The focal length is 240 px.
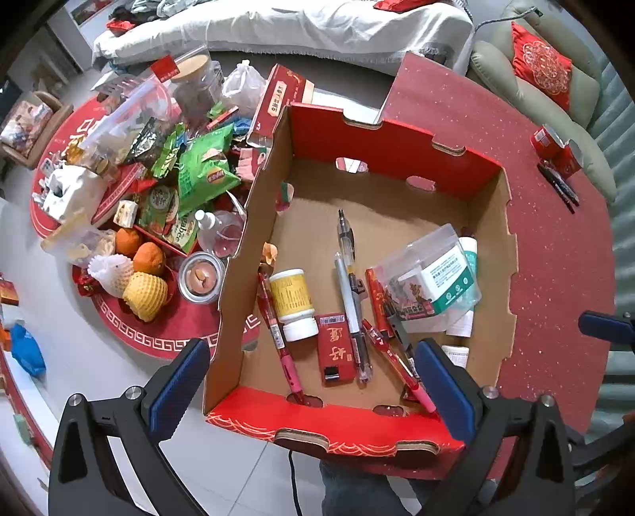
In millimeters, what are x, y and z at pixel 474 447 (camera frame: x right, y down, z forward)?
(45, 49, 43)

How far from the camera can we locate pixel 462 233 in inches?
10.21

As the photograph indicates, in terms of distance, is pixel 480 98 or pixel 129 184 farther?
pixel 129 184

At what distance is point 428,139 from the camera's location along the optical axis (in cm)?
19.7

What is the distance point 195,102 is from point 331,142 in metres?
0.449

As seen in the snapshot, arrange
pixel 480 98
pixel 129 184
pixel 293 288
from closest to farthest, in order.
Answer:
1. pixel 293 288
2. pixel 480 98
3. pixel 129 184

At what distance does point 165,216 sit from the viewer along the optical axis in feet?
1.359

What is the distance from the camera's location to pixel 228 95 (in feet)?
1.296

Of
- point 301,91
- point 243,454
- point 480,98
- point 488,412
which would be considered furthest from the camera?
point 243,454

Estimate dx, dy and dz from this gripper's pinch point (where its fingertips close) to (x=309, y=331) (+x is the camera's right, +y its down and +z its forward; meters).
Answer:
(-0.002, 0.019, 0.081)

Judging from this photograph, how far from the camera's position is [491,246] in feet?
0.693

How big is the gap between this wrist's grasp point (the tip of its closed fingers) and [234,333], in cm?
9.8

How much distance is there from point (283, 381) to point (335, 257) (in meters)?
0.137

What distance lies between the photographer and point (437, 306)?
0.170 m

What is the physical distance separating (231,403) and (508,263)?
0.284 m

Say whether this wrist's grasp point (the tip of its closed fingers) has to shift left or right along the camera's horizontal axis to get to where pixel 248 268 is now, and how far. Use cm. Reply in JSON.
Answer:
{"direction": "left", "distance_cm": 5.5}

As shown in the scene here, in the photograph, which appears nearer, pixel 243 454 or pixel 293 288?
pixel 293 288

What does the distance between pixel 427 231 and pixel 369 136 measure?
0.416ft

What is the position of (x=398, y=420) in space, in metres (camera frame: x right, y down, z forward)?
(0.086, 0.149, 0.199)

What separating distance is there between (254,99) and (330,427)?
593 millimetres

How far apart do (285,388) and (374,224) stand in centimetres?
20.0

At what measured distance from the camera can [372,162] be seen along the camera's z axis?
25.8 centimetres

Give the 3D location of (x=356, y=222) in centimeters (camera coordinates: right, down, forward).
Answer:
(4.9, -5.4, 26.3)

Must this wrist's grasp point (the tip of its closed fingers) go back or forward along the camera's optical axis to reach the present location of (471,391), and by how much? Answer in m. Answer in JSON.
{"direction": "back", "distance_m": 0.066}

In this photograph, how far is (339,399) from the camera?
0.742 ft

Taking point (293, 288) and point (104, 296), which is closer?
point (293, 288)

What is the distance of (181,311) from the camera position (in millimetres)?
437
